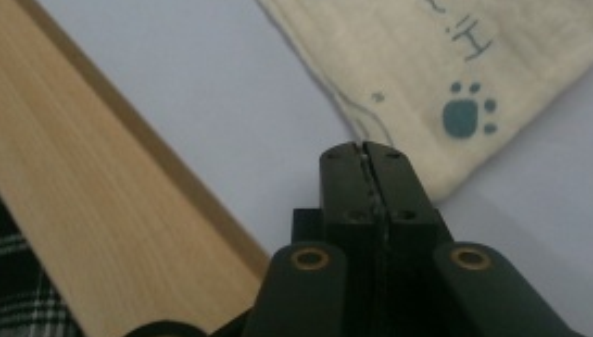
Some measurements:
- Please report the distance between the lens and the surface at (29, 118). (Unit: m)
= 0.178
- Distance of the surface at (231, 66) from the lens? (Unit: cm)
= 16.3
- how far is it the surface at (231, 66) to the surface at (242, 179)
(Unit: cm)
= 4.2
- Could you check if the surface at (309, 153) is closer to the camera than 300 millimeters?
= Yes.
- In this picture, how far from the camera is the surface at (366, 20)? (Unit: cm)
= 16.4
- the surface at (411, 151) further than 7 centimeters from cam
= Yes.
